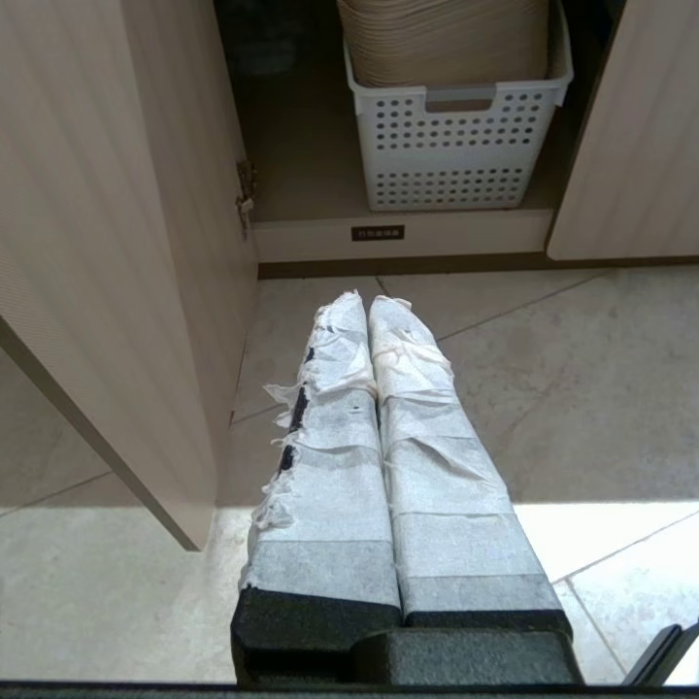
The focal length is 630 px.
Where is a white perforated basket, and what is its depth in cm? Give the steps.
Pixel: (449, 158)
Endpoints: (359, 134), (563, 98)
Apparent size = √((563 - 359)² + (134 - 98)²) = 207 px
Physical size ≈ 24.3 cm
Distance = focal length × physical size / apparent size = 630 × 24.3 / 207 = 74.0 cm
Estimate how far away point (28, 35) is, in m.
0.323
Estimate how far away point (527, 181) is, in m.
0.851
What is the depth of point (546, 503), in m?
0.735
